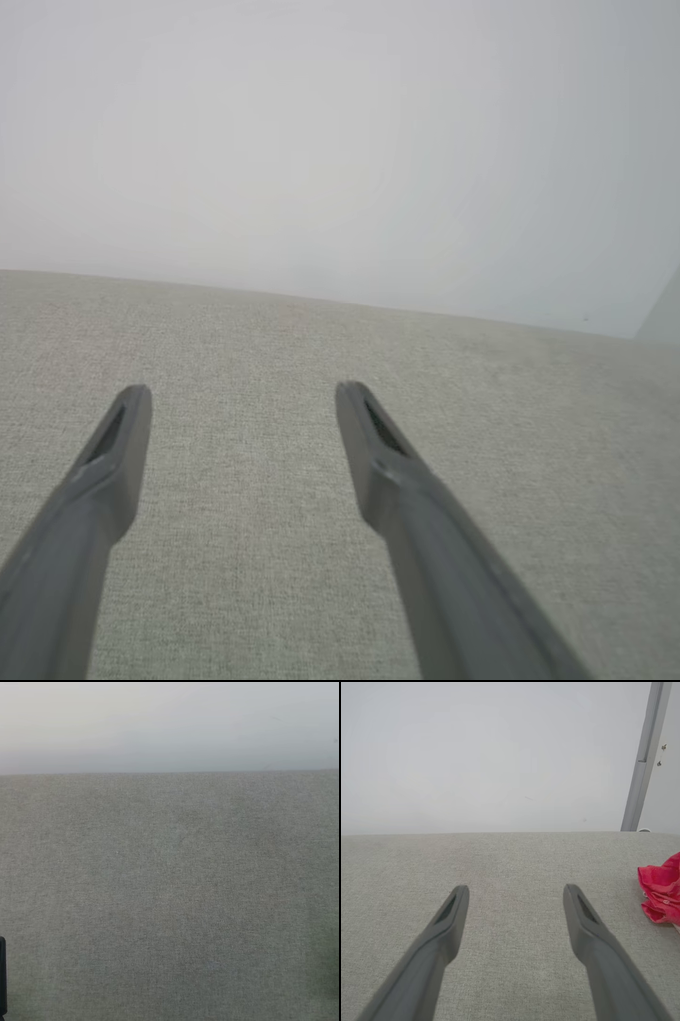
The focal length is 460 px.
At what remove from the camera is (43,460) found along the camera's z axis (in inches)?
9.38

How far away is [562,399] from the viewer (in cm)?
41.4

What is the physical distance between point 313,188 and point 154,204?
0.697 feet

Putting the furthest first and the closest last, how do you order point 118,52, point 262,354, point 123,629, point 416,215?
point 416,215 → point 118,52 → point 262,354 → point 123,629

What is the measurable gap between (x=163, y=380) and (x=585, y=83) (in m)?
0.648

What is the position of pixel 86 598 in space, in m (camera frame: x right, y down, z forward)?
(-0.038, 0.039, 0.065)

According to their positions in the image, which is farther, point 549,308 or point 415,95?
point 549,308

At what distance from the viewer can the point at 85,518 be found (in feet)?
0.231

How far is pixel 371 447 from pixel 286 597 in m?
0.167

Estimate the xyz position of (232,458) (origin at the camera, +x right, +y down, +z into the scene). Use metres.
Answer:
(-0.064, 0.070, 0.273)

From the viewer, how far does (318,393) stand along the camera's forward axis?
1.127 ft

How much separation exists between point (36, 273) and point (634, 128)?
30.75 inches

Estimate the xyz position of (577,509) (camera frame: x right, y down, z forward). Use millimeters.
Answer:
(139, 100, 310)

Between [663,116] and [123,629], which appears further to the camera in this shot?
[663,116]

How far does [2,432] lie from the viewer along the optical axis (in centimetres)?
24.7

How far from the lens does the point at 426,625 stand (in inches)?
2.72

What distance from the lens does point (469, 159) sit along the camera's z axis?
0.657 m

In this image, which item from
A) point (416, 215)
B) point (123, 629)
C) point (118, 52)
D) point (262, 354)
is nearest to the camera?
point (123, 629)

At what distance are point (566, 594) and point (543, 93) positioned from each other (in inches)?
23.46

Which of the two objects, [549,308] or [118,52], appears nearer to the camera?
[118,52]

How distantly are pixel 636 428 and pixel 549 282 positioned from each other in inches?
16.92

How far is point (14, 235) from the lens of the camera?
55.2 centimetres

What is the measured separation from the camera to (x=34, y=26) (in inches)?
17.62
